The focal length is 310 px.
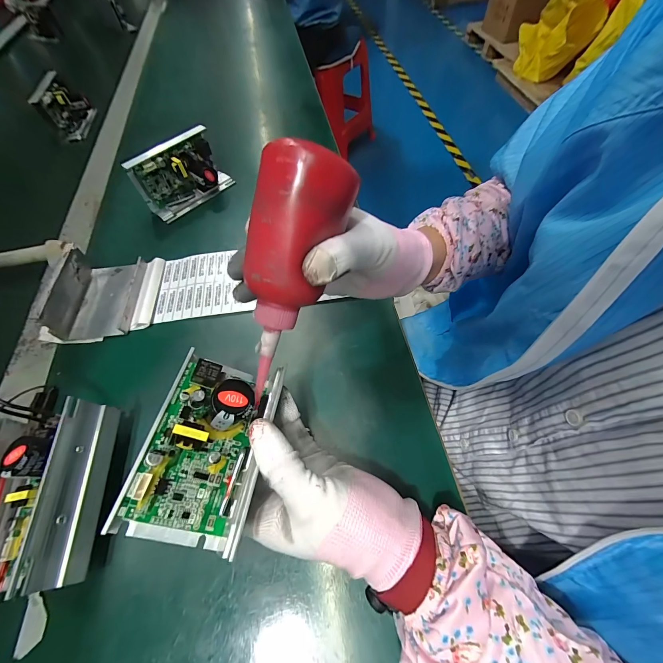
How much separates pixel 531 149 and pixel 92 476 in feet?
1.522

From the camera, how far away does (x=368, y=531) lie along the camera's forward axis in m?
0.190

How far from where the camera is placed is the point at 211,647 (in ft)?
0.739

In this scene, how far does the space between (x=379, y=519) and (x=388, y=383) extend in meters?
0.140

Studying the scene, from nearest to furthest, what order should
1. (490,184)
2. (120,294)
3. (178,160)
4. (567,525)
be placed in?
(567,525) → (490,184) → (120,294) → (178,160)

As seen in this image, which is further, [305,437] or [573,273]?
[305,437]

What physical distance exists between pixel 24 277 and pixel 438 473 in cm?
61.5

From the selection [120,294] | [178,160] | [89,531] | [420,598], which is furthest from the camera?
[178,160]

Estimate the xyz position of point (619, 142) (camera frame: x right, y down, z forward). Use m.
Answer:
(0.166, -0.109, 0.178)

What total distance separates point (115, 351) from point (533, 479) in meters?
0.438

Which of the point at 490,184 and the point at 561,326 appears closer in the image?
the point at 561,326

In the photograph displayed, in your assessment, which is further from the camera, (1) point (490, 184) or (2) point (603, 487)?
(1) point (490, 184)

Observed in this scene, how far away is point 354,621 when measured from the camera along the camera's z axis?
22.8 cm

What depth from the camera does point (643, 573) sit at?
0.172 m

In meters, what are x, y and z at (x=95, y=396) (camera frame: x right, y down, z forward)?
(-0.250, 0.068, 0.327)

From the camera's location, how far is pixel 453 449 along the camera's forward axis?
14.04 inches

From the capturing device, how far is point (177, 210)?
1.560ft

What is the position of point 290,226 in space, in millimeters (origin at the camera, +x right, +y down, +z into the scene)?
(-24, -61, 180)

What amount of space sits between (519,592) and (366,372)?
196 mm

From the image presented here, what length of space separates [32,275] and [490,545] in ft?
2.143

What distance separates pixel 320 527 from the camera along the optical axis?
188 mm

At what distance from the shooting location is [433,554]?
0.199m

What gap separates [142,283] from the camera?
40.2 centimetres
